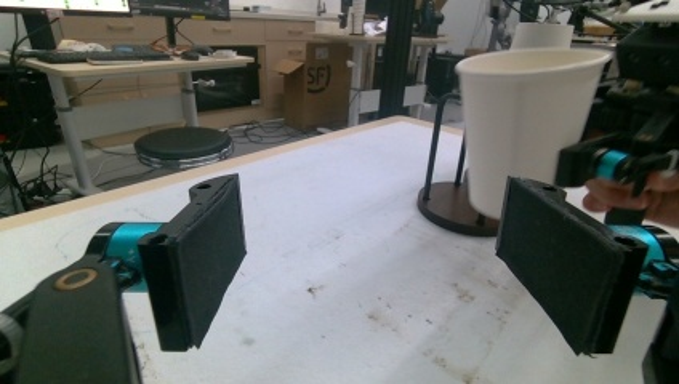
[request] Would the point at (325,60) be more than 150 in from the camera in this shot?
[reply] no
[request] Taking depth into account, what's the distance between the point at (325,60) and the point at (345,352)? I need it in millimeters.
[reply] About 2676 mm, straight-line.
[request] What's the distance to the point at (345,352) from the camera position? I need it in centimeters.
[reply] The depth is 21.5 cm.
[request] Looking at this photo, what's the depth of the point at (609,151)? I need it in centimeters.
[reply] Depth: 18.7 cm.
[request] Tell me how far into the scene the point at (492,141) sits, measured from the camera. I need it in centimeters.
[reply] Roughly 19.8 cm.
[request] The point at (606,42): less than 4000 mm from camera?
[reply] yes
